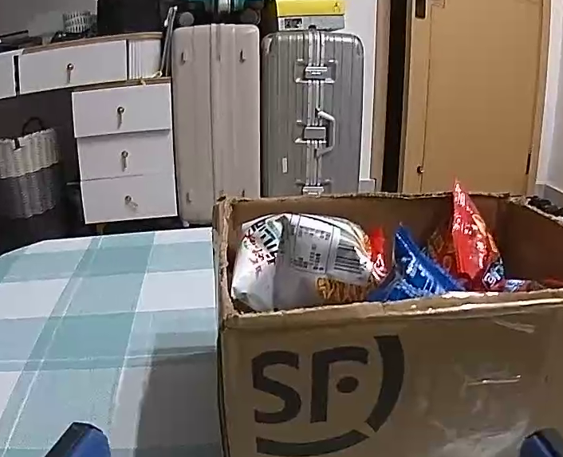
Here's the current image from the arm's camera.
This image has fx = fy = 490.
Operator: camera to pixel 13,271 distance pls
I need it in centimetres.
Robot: 63.7 centimetres
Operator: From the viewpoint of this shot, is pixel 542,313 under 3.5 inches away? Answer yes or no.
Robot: No
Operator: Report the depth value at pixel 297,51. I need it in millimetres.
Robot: 2327 millimetres
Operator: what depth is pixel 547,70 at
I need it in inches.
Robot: 124.8 inches
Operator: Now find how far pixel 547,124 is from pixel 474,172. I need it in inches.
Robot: 30.5 inches
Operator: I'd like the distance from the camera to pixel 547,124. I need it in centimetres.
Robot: 329.3 centimetres
